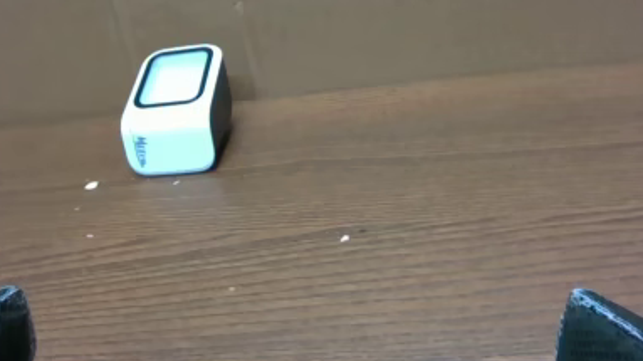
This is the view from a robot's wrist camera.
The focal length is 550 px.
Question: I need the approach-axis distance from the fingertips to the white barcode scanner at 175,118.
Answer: 38.6 cm

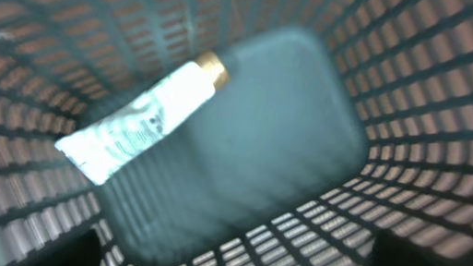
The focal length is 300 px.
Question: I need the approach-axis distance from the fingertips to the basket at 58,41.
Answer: 17.2 cm

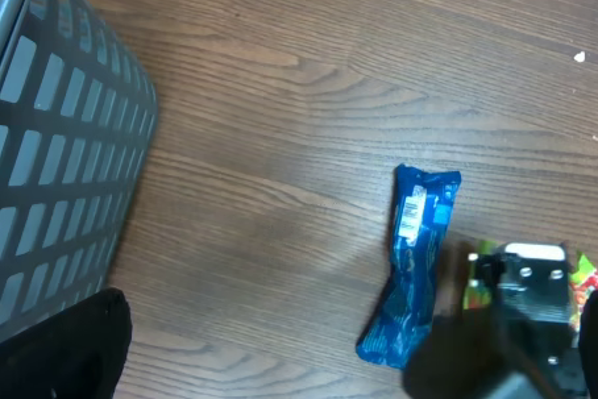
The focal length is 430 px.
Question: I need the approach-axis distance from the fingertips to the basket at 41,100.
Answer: 12.4 cm

